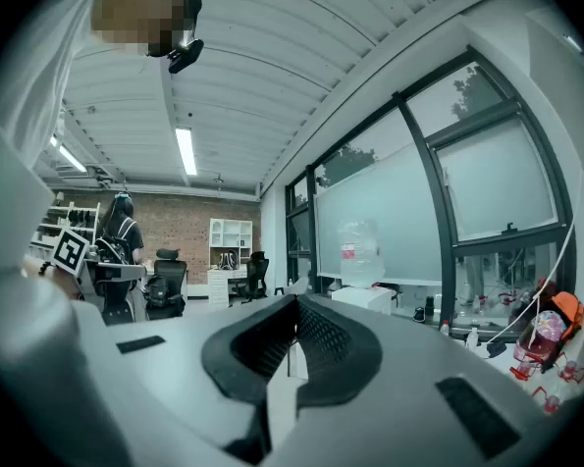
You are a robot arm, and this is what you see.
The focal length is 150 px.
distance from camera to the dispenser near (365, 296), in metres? 0.764 m
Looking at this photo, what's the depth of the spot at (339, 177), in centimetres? 184.2 cm
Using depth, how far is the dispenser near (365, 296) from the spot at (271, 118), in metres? 2.233 m
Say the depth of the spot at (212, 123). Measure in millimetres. 1608 mm
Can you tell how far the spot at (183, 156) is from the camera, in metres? 1.731 m
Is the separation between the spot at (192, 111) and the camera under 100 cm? no
